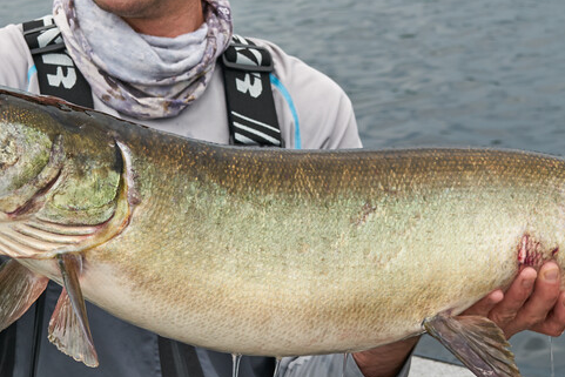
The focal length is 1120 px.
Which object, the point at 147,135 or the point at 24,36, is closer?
the point at 147,135

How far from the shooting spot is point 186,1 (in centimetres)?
295

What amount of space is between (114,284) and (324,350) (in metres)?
0.49

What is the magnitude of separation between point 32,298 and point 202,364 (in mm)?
587

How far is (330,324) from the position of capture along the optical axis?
242 centimetres

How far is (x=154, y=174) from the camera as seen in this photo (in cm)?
231

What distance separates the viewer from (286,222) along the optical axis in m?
2.37

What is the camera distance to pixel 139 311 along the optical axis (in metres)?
2.31

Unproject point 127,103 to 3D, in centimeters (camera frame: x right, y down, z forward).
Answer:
(-39, -21, 280)

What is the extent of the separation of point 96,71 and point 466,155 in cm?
94

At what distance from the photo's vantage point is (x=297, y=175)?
7.92 ft

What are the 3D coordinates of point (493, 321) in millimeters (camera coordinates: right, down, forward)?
(492, 308, 2657)

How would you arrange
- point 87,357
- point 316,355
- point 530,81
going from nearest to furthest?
point 87,357 < point 316,355 < point 530,81

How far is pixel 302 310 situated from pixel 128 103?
2.50 feet

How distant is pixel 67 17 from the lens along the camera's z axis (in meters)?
2.84

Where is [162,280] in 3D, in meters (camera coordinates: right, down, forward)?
(-0.24, 0.18, 2.29)

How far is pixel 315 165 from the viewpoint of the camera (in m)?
2.44

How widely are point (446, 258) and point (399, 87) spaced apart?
10898mm

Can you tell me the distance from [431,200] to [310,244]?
0.30 metres

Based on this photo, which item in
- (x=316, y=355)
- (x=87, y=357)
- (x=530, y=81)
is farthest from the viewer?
(x=530, y=81)

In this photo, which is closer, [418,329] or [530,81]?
[418,329]

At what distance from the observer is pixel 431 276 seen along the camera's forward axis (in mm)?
2487

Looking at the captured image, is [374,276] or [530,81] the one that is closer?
[374,276]
